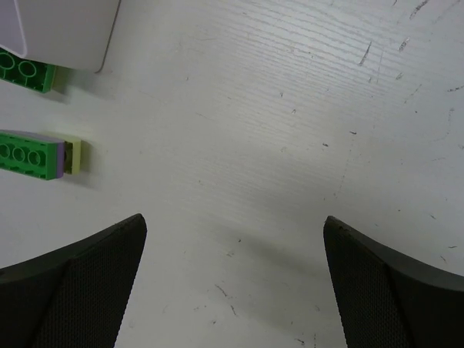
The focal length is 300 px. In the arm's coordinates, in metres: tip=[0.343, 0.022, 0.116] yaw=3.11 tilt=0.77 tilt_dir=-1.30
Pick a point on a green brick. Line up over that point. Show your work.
Green brick: pixel (25, 155)
Where the gripper would land: (274, 189)
Gap right in the image ~ -0.207 m
Gap up in the image ~ 0.025 m
Image right, in the arm's axes = (cos(yaw), sin(yaw)) = (cos(3.11), sin(3.11)) = (-1.000, 0.032)
Image up, in the arm's axes = (-sin(yaw), cos(yaw)) = (-0.032, -1.000)
Move = gap right * image right + gap up * image up = -0.207 * (-1.000, 0.032) + 0.025 * (-0.032, -1.000) = (0.206, -0.032) m
New position = tip + move = (0.343, 0.022) + (0.206, -0.032) = (0.549, -0.010) m
Length of the move = sqrt(0.206**2 + (-0.032)**2) = 0.208 m
Lined up before moving (within 0.02 m)? 0.208 >= 0.02, so no
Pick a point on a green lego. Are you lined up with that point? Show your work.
Green lego: pixel (31, 75)
Where the gripper would land: (274, 189)
Gap right in the image ~ -0.213 m
Gap up in the image ~ 0.095 m
Image right, in the arm's axes = (cos(yaw), sin(yaw)) = (cos(3.11), sin(3.11)) = (-1.000, 0.032)
Image up, in the arm's axes = (-sin(yaw), cos(yaw)) = (-0.032, -1.000)
Move = gap right * image right + gap up * image up = -0.213 * (-1.000, 0.032) + 0.095 * (-0.032, -1.000) = (0.210, -0.102) m
New position = tip + move = (0.343, 0.022) + (0.210, -0.102) = (0.553, -0.080) m
Length of the move = sqrt(0.210**2 + (-0.102)**2) = 0.233 m
Lined up (within 0.02 m)? 0.233 >= 0.02, so no
